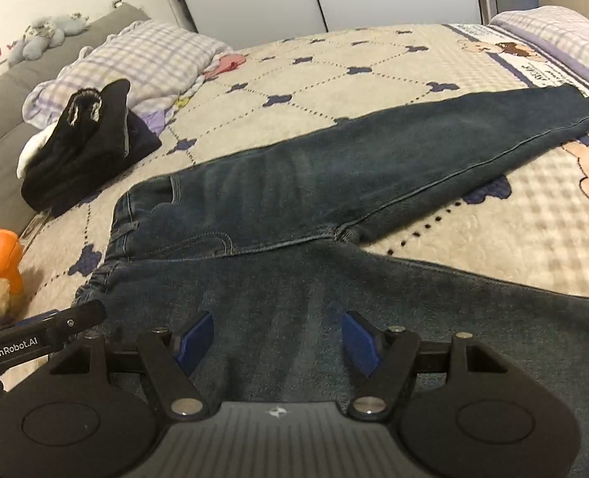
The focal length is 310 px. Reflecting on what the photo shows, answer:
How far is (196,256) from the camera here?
0.259 meters

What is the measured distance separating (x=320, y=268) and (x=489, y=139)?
0.265 metres

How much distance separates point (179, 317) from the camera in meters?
0.206

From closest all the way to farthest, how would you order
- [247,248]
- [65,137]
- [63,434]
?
1. [63,434]
2. [247,248]
3. [65,137]

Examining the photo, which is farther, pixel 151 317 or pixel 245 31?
pixel 245 31

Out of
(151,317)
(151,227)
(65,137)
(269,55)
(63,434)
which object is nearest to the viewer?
(63,434)

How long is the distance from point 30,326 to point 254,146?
0.373 metres

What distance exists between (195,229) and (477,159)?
0.294m

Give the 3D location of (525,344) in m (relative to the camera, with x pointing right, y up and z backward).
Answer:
(0.142, -0.063, -0.141)

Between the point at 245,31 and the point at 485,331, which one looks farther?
the point at 245,31

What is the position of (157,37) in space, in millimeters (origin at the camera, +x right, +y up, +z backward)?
(-443, 671, -791)

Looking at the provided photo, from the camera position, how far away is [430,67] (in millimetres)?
528

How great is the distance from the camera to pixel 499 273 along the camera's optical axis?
0.646 ft

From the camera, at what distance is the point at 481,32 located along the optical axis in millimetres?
720

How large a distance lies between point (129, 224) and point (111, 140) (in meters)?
0.248

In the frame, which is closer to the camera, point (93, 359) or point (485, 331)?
point (93, 359)

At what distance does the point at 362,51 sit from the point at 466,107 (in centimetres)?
48.6

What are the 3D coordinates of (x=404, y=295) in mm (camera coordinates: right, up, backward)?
(69, -35, -182)

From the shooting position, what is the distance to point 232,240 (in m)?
0.263

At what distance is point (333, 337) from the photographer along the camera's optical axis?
179 millimetres

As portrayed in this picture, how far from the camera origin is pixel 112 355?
0.076 meters

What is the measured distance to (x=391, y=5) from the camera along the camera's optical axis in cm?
119.8

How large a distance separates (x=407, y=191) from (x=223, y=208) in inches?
6.88
